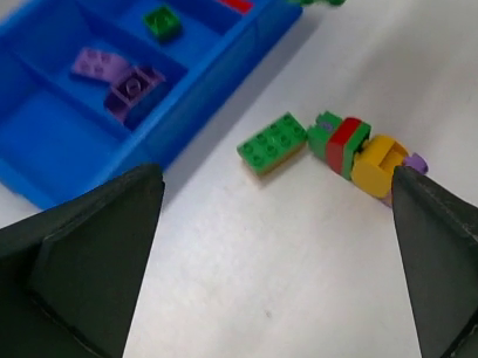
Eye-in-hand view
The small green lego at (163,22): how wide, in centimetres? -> I'd put it at 3.4 cm.
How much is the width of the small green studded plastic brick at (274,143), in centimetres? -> Somewhere near 3.6 cm.
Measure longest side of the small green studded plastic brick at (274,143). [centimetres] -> Around 6.3 cm, longest side.
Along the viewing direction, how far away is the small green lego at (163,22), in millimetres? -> I'd estimate 517 mm.
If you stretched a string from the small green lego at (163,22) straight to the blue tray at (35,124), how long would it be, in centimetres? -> ~17.2 cm
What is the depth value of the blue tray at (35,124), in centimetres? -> About 47.3 cm from the camera.
